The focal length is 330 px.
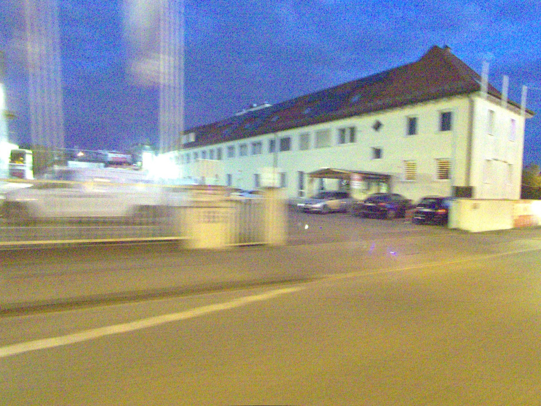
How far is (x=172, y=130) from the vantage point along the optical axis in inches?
313

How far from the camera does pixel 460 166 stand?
20.5 m

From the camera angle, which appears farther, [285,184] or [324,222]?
[285,184]

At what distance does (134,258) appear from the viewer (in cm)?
696

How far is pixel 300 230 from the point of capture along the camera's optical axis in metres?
12.3

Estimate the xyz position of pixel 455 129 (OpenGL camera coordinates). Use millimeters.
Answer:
(11379, 4364, -20705)

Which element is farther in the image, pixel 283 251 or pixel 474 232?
pixel 474 232

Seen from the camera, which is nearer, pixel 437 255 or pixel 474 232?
pixel 437 255

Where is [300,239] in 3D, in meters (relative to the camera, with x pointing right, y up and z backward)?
(0.93, -1.07, -10.28)

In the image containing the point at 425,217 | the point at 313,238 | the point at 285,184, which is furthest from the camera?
the point at 285,184

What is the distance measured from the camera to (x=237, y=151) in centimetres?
4041

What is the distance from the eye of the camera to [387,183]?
947 inches

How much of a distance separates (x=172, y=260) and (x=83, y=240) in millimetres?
2666

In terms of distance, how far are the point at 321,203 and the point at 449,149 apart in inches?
336

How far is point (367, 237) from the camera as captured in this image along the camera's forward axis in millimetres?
11096

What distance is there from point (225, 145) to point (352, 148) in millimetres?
20320

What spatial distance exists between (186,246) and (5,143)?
33.9 metres

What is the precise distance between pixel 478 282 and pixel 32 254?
28.4 feet

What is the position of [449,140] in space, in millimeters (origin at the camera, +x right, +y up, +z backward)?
(11178, 3746, -20960)

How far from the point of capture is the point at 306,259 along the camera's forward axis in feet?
25.4

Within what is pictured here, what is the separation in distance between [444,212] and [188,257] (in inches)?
520

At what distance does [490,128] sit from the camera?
2173cm

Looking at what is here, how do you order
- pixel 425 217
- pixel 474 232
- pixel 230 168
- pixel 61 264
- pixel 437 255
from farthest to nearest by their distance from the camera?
pixel 230 168 → pixel 425 217 → pixel 474 232 → pixel 437 255 → pixel 61 264
